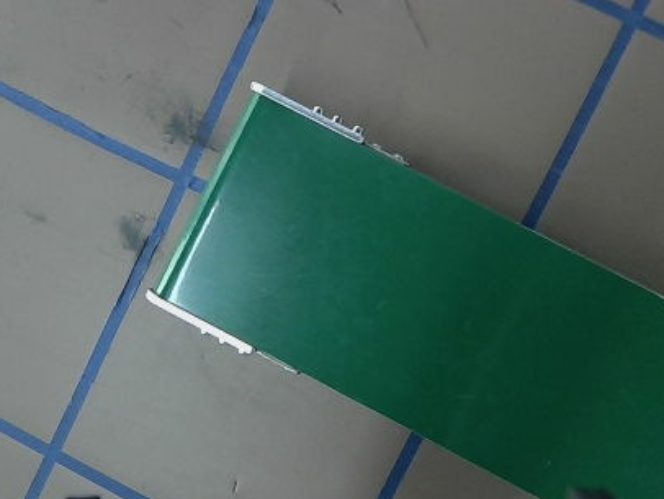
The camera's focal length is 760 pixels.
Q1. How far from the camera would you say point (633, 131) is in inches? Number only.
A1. 21.7

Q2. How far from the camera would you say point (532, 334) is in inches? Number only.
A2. 19.2

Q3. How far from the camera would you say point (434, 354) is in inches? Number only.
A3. 19.3

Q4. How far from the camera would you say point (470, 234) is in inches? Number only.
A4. 19.1

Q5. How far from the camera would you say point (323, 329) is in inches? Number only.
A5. 19.4

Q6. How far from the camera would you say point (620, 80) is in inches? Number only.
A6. 21.6

